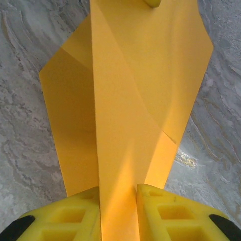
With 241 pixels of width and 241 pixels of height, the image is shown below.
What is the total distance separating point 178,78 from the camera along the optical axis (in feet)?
0.425

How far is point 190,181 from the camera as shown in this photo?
12.8 cm

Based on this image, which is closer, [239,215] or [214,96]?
[239,215]

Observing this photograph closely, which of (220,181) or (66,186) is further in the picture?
(220,181)

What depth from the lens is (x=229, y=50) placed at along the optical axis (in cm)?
18.1

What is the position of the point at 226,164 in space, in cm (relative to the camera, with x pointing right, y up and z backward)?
(7.7, -3.2, -14.1)

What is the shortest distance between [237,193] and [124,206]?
96 mm

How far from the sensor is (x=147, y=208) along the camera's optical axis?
0.069 m

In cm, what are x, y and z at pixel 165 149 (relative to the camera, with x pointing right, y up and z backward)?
(2.8, -1.8, -12.2)

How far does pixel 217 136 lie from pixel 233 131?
1.7 centimetres

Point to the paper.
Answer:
(129, 100)

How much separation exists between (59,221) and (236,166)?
12.9cm

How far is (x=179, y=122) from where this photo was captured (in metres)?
0.132

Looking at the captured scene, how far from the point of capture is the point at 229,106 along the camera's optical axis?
15.9 cm

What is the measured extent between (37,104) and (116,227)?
3.04 inches

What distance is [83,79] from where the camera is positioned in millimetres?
120

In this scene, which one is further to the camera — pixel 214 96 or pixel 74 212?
pixel 214 96

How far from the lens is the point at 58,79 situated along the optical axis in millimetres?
117
